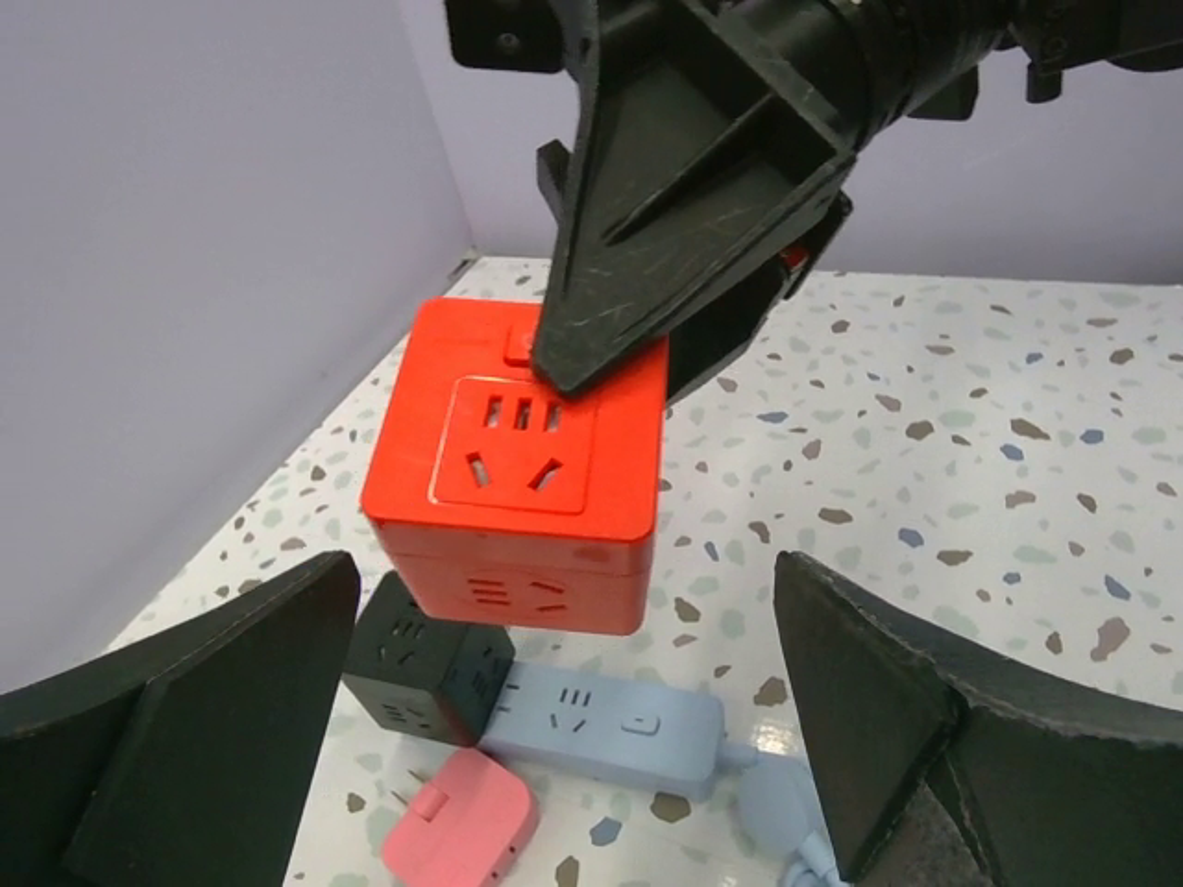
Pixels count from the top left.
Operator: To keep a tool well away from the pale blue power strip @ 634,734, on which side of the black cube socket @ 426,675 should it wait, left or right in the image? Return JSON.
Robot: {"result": "left"}
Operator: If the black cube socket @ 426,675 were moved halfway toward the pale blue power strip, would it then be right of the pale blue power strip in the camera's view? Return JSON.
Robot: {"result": "no"}
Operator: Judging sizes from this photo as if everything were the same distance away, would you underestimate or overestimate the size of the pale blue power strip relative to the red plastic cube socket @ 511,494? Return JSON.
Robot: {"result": "underestimate"}
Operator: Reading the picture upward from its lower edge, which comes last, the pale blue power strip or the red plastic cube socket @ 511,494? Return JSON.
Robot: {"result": "the red plastic cube socket"}
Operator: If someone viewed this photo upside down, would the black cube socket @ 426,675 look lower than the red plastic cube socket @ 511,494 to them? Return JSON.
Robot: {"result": "no"}
